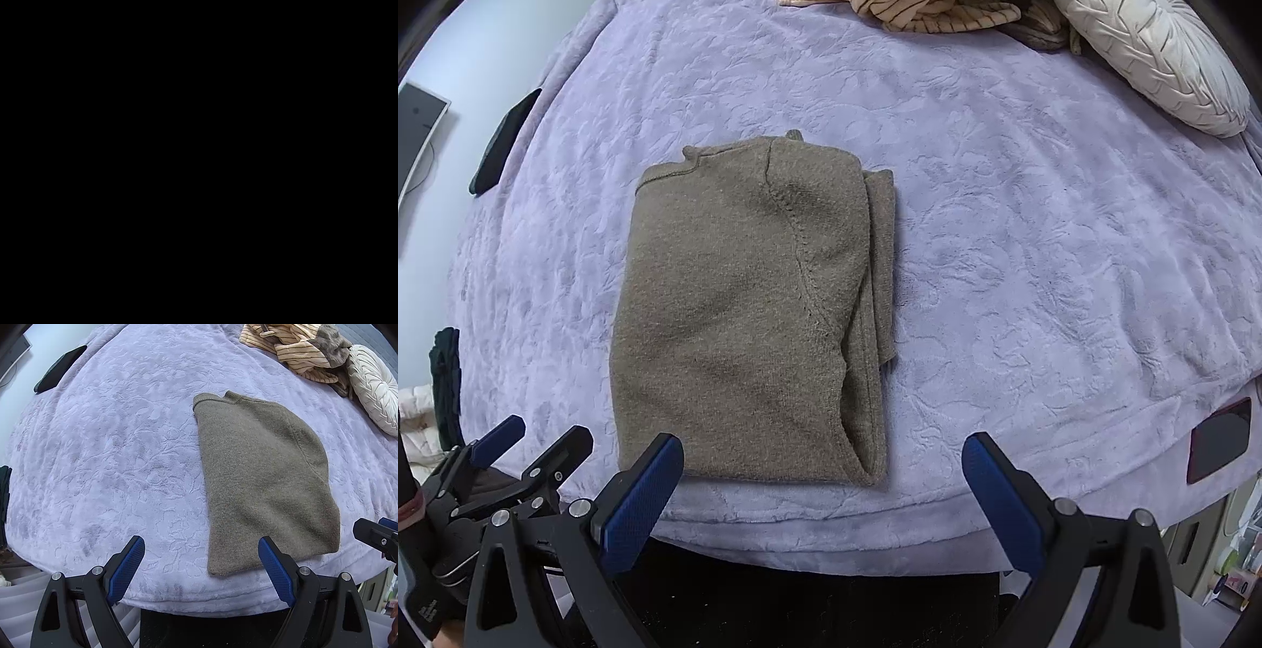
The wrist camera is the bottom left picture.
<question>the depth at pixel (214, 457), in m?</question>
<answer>0.226 metres</answer>
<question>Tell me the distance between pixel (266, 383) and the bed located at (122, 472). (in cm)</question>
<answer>43.7 centimetres</answer>
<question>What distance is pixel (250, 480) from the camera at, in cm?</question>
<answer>20.5 centimetres</answer>
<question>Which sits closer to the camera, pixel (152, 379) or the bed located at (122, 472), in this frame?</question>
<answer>the bed located at (122, 472)</answer>
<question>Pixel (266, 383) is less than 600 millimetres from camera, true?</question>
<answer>yes</answer>
